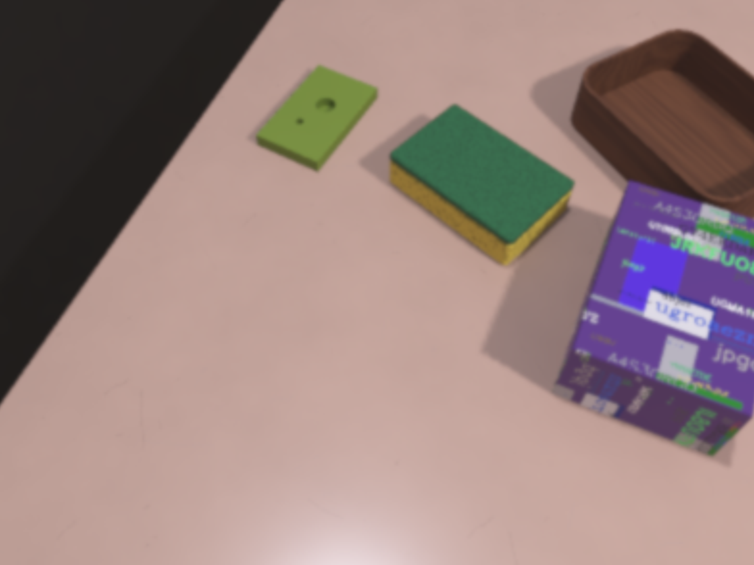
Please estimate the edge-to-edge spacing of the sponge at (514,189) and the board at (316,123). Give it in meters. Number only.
0.044

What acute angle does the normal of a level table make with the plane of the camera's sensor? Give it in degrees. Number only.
57

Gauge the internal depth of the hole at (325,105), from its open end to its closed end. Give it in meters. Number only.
0.008

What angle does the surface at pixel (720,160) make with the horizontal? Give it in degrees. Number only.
0

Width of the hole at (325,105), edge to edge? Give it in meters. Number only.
0.014

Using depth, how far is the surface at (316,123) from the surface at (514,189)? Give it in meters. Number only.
0.144

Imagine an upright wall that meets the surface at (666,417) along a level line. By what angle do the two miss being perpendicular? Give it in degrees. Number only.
90

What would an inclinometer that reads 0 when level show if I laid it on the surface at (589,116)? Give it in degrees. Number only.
90

